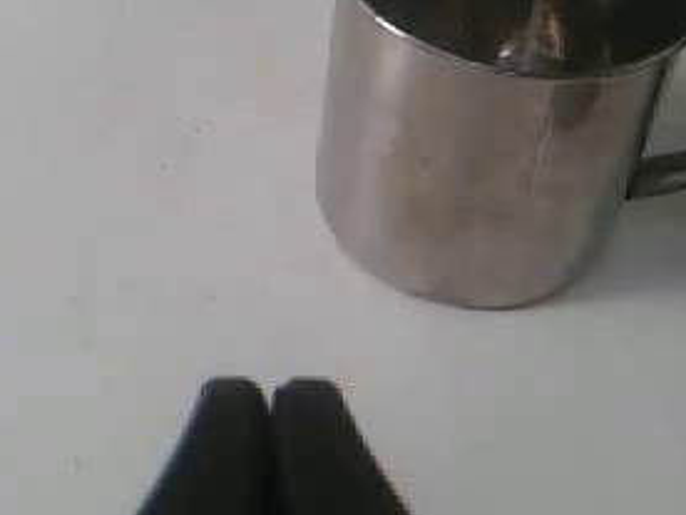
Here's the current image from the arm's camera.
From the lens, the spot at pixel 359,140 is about 27.2 cm away.
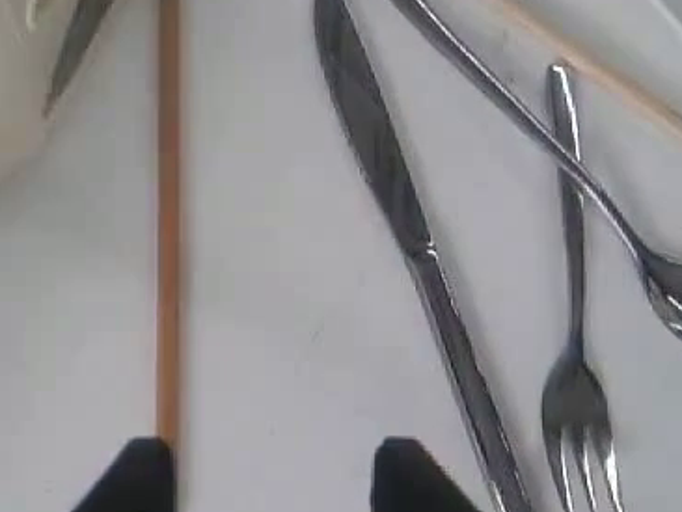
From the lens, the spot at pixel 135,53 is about 30.4 cm away.
